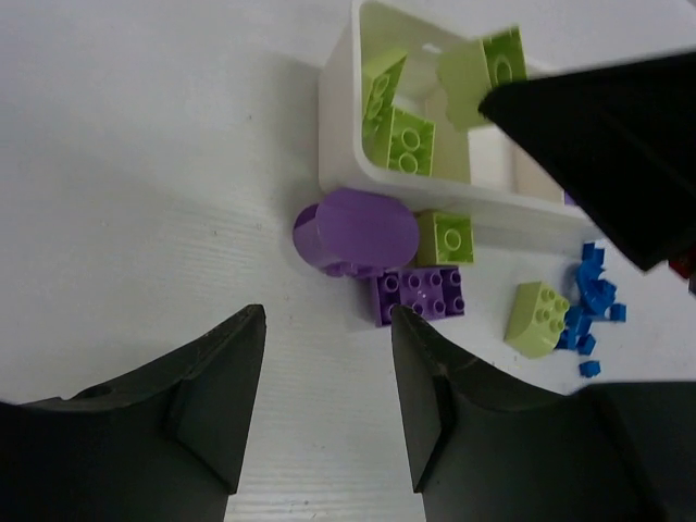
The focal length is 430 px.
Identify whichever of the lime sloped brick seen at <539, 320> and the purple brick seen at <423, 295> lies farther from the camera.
the lime sloped brick
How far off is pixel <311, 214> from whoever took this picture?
22.8 cm
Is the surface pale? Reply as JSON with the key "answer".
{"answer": "yes"}
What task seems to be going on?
Sorting toy bricks with a box
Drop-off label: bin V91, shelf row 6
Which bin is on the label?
The label says bin V91.
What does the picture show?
Toy building bricks in a few colours lie in and around a white box on a pale surface, with dark gripper parts in view.
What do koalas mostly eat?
Koalas mostly eat eucalyptus leaves.
